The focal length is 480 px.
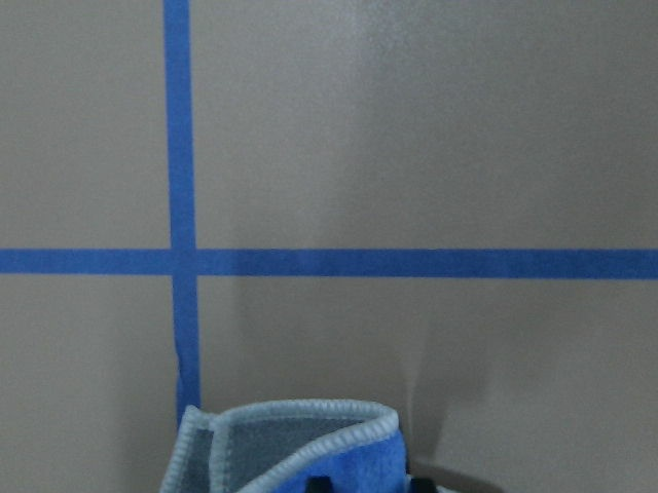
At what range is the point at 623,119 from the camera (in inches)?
6.06

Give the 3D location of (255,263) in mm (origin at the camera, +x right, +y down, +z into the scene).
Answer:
(-28, 7, 175)

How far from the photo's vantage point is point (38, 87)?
184 millimetres

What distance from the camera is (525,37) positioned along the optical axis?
0.155 m

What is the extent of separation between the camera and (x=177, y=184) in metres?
0.178

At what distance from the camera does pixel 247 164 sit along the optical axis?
173 mm

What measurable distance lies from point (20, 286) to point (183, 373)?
7.7cm

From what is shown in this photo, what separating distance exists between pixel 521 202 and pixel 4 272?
201 mm

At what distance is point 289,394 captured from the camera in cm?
17.8

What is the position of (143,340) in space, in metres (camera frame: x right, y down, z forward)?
(-0.073, 0.037, 0.185)

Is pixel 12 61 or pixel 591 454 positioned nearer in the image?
pixel 591 454

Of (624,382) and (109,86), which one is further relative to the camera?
(109,86)

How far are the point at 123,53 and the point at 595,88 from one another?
166 millimetres

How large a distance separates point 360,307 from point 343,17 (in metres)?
0.101

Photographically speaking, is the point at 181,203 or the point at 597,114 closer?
the point at 597,114

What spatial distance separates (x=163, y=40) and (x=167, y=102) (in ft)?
0.073

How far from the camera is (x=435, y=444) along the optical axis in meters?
0.171

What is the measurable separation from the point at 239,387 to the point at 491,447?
9.4cm

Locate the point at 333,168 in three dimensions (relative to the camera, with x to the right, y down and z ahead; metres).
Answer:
(0.001, -0.027, 0.169)

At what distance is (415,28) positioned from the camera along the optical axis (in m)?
0.160

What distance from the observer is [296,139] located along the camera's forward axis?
170 millimetres
